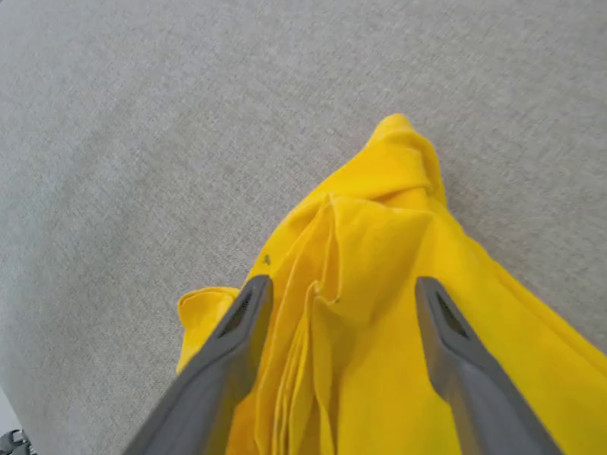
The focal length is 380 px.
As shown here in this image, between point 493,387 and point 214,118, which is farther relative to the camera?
point 214,118

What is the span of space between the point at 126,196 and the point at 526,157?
0.640ft

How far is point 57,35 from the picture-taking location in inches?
11.28

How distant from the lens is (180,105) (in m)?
0.21

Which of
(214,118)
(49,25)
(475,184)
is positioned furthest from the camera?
(49,25)

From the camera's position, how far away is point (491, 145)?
5.81 inches

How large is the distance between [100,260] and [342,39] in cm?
16.9

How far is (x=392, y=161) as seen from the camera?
132mm

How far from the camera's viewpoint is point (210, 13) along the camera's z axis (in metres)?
0.23

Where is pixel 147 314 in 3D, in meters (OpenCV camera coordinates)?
(-0.074, 0.041, 0.186)

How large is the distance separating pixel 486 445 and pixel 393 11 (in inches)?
7.65

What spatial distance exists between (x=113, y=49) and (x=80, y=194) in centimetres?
9.9

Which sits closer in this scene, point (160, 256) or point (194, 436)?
point (194, 436)

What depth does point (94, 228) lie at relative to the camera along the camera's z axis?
215 millimetres

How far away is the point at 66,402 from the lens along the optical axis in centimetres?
19.9

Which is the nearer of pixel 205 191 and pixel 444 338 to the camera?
pixel 444 338

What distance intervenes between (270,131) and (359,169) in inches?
2.67

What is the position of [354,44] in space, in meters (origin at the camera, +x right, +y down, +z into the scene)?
(0.025, -0.091, 0.187)

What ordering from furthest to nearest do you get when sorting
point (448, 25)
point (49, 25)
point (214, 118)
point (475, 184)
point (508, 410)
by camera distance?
point (49, 25) > point (214, 118) > point (448, 25) > point (475, 184) > point (508, 410)

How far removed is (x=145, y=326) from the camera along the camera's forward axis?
0.18 metres

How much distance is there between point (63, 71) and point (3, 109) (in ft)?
0.19

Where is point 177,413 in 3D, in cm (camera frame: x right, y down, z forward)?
(-2.2, 3.2, 6.6)

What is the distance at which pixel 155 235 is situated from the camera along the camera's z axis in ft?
0.64
